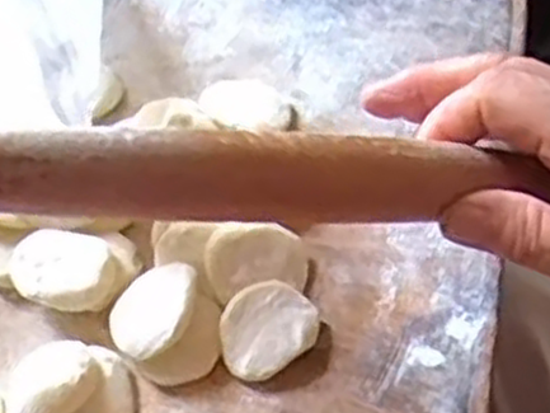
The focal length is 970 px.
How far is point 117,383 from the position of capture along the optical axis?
33.3 cm

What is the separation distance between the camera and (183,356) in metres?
0.339

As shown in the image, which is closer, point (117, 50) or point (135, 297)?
point (135, 297)

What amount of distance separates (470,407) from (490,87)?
106 millimetres

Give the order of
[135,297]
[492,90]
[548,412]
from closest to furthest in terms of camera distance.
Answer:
[492,90] → [135,297] → [548,412]

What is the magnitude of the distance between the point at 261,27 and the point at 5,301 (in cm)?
16.2

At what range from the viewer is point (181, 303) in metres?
0.334

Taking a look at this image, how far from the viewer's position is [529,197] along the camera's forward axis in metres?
0.307

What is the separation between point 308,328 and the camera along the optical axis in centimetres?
33.4

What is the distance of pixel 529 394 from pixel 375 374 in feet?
0.352

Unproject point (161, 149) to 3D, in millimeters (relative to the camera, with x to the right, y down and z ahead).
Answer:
(-30, -15, 261)

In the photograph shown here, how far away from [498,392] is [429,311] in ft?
0.291

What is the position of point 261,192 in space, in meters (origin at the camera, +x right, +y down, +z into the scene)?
(-0.004, -0.004, 0.274)

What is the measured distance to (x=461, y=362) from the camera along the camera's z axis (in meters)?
0.325

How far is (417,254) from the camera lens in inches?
13.93

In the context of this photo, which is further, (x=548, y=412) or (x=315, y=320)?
(x=548, y=412)

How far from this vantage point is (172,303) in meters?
0.335

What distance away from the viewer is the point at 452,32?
41.7 cm

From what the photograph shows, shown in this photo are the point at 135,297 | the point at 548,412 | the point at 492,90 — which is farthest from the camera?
the point at 548,412

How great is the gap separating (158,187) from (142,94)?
0.164m

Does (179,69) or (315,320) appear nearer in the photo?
(315,320)

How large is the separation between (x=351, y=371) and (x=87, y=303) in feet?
0.318

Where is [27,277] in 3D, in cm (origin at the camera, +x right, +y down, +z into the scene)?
(-8.7, 2.5, 34.9)
